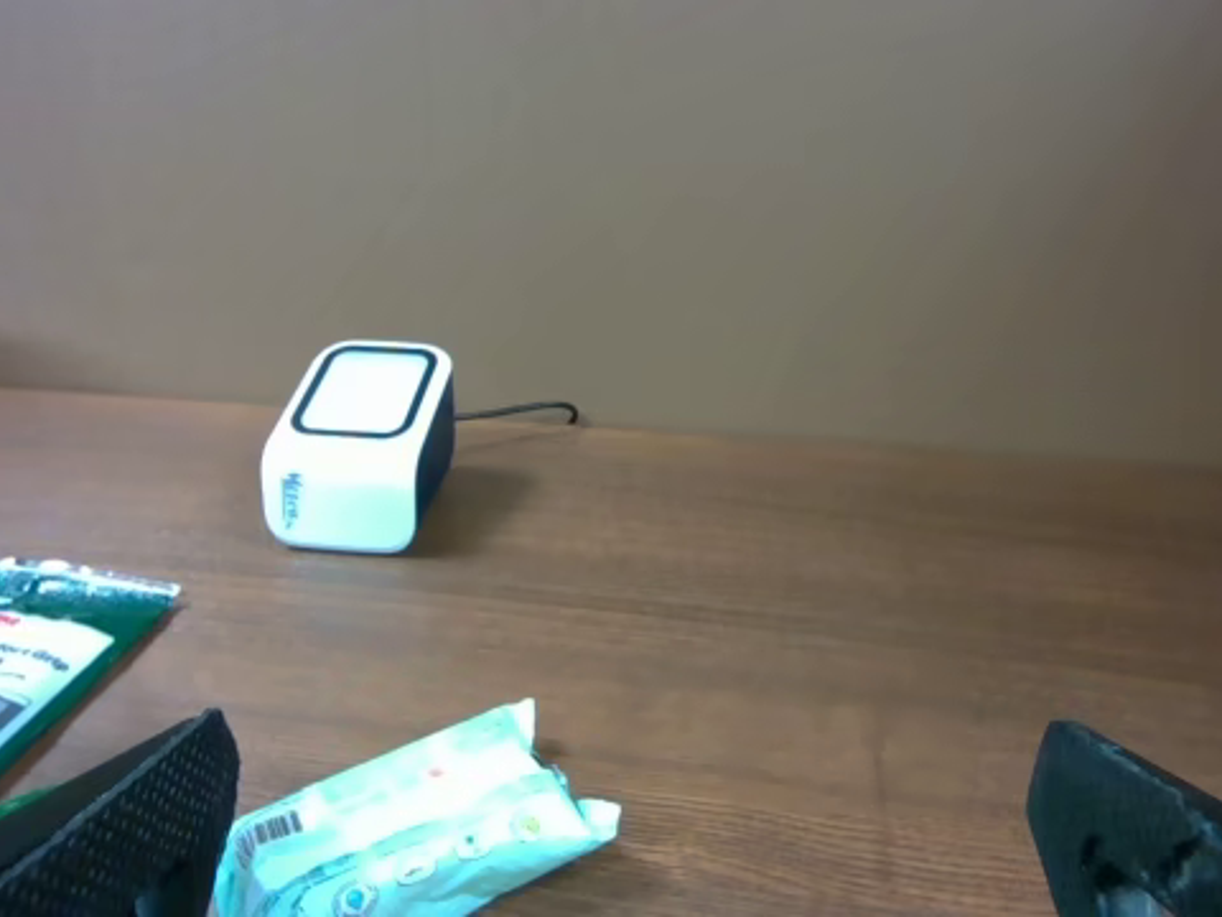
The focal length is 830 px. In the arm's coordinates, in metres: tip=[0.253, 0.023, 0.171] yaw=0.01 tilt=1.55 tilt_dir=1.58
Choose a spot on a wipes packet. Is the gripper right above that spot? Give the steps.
Wipes packet: pixel (451, 818)
Spot straight below the gripper: below the image
Gap right in the image ≈ -0.054 m
Gap up in the image ≈ 0.118 m
Image right, in the arm's axes = (cos(yaw), sin(yaw)) = (cos(0.01), sin(0.01)) = (1.000, 0.010)
Image up, in the arm's axes = (-sin(yaw), cos(yaw)) = (-0.010, 1.000)
Move = gap right × image right + gap up × image up = -0.054 × (1.000, 0.010) + 0.118 × (-0.010, 1.000) = (-0.055, 0.117) m
Goal = tip + move = (0.253, 0.023) + (-0.055, 0.117) = (0.198, 0.140) m
Length of the move = √((-0.055)² + 0.117²) = 0.129 m
Lined up (within 0.02 m)? 0.129 ≥ 0.02, so no
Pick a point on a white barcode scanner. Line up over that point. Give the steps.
White barcode scanner: pixel (362, 441)
Spot straight below the gripper: below the image
Gap right in the image ≈ -0.148 m
Gap up in the image ≈ 0.341 m
Image right, in the arm's axes = (cos(yaw), sin(yaw)) = (cos(0.01), sin(0.01)) = (1.000, 0.010)
Image up, in the arm's axes = (-sin(yaw), cos(yaw)) = (-0.010, 1.000)
Move = gap right × image right + gap up × image up = -0.148 × (1.000, 0.010) + 0.341 × (-0.010, 1.000) = (-0.151, 0.340) m
Goal = tip + move = (0.253, 0.023) + (-0.151, 0.340) = (0.102, 0.363) m
Length of the move = √((-0.151)² + 0.340²) = 0.372 m
Lined up before moving (within 0.02 m)? 0.372 ≥ 0.02, so no
